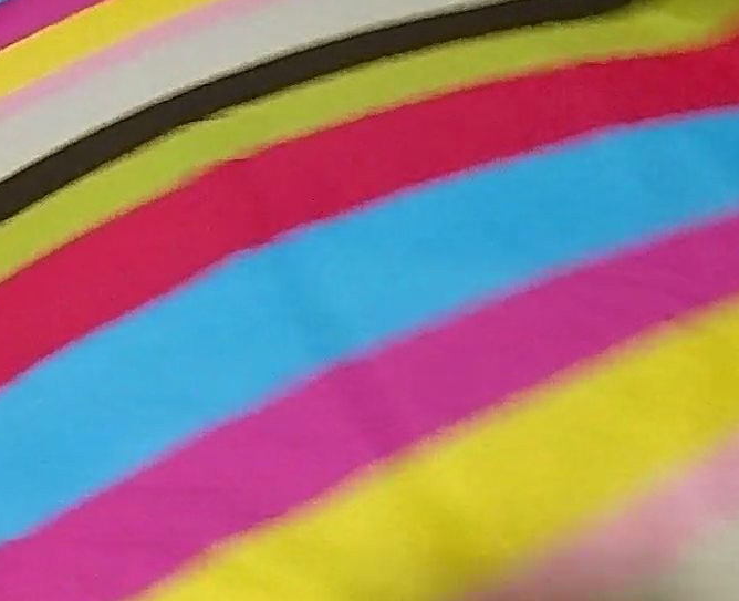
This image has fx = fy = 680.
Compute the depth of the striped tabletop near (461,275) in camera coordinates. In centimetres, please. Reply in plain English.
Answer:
The range from the camera to the striped tabletop near (461,275) is 24.2cm.
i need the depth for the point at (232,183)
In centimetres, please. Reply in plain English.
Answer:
From where the picture was taken, the point at (232,183) is about 29.2cm away.
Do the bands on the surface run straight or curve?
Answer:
They curve gently
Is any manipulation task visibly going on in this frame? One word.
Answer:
No
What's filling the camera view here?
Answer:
A multicolored, fabric-like surface fills the whole view, with no separate objects on it.
